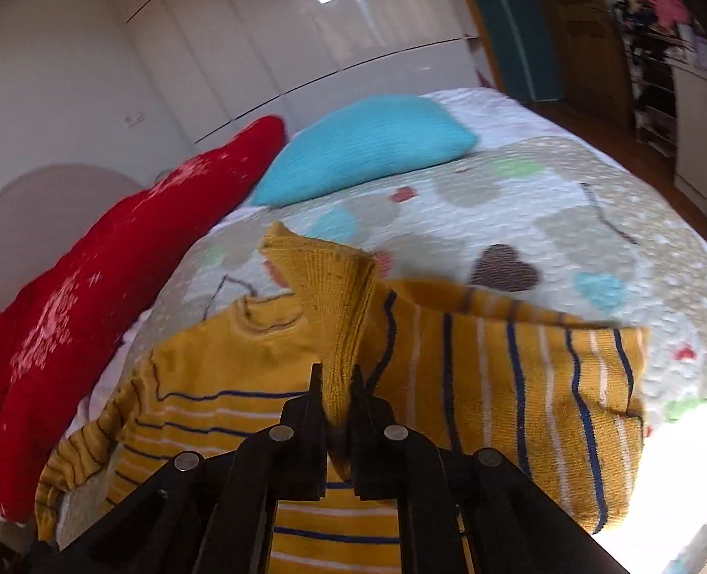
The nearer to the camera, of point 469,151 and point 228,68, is point 469,151.
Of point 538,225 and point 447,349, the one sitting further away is point 538,225.
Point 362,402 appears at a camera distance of nine centimetres.
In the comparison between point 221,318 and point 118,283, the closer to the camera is point 221,318.
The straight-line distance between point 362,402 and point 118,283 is sixty centimetres.
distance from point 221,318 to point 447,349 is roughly thirty centimetres
